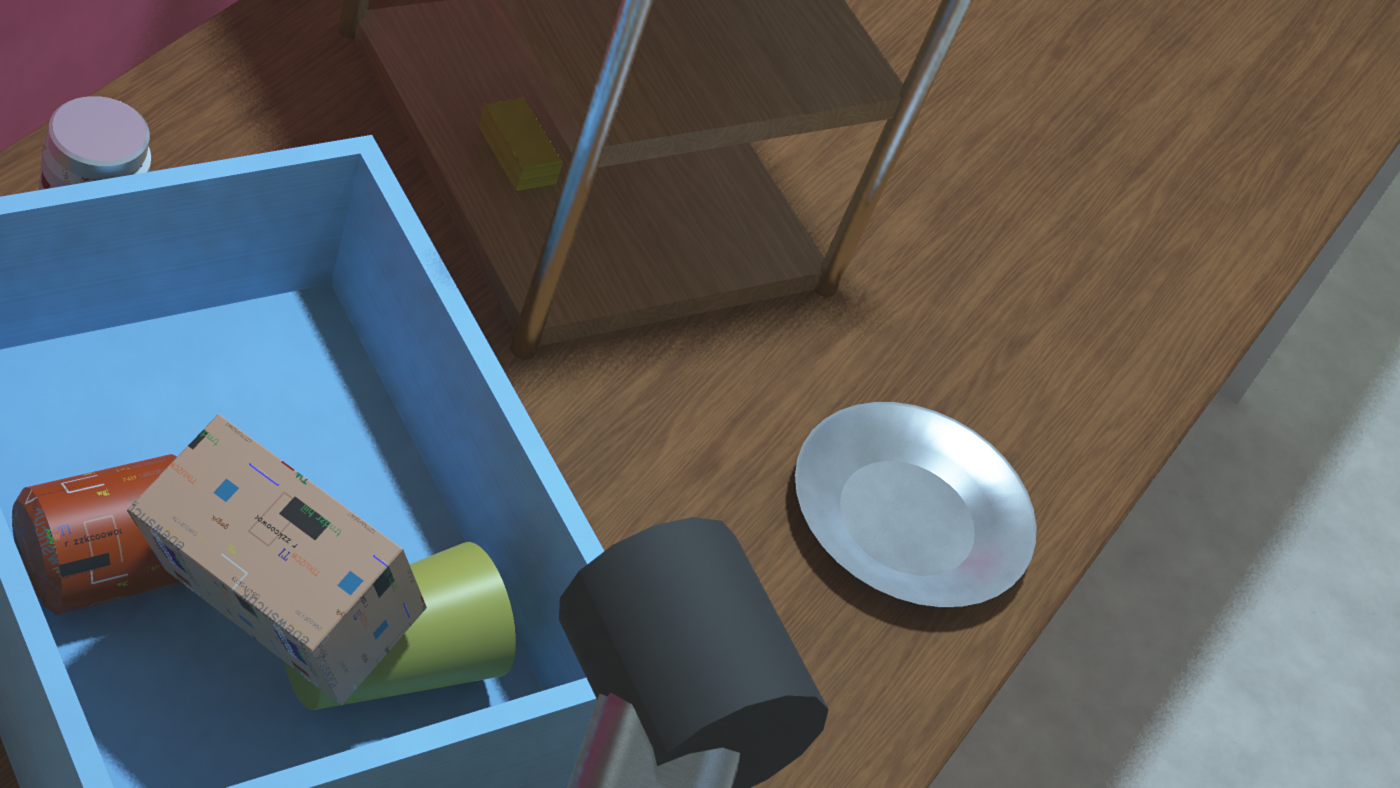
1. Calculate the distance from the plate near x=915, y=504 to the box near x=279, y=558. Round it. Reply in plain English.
roughly 0.5 m
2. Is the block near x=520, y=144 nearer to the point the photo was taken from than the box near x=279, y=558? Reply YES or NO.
NO
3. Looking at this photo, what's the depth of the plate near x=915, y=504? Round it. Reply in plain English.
Looks like 1.5 m.
